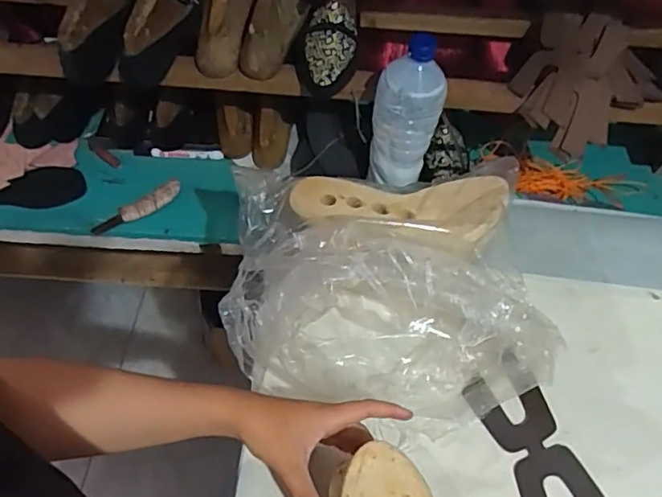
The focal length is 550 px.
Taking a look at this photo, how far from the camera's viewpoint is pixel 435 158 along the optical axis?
0.910 m

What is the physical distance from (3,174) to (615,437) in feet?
2.966

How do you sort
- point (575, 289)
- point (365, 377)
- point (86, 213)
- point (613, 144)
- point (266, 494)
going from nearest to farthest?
point (266, 494)
point (365, 377)
point (575, 289)
point (86, 213)
point (613, 144)

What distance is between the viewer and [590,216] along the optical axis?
28.10 inches

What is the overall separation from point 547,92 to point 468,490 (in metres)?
0.521

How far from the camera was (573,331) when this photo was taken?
634 mm

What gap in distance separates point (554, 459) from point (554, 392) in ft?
0.228

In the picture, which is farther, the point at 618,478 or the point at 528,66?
the point at 528,66

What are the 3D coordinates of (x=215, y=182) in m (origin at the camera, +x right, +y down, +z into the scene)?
(-0.189, -0.107, 0.908)

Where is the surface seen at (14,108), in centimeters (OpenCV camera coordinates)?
(-50.3, -22.2, 87.9)

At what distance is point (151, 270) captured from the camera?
1265 millimetres

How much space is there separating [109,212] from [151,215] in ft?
0.216

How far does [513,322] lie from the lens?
0.487m

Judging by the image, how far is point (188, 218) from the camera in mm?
859

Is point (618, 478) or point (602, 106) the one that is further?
point (602, 106)

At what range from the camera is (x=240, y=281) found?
0.484m

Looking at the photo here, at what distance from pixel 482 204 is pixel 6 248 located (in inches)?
42.26

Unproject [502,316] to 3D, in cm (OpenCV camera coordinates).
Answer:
(14.7, 5.8, 47.6)

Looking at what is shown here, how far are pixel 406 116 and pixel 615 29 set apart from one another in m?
0.348

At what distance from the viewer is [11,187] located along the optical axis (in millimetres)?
858

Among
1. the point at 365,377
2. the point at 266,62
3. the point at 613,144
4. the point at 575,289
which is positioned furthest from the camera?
the point at 613,144

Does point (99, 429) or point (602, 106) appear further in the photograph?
point (602, 106)

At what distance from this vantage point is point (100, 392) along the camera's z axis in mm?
416
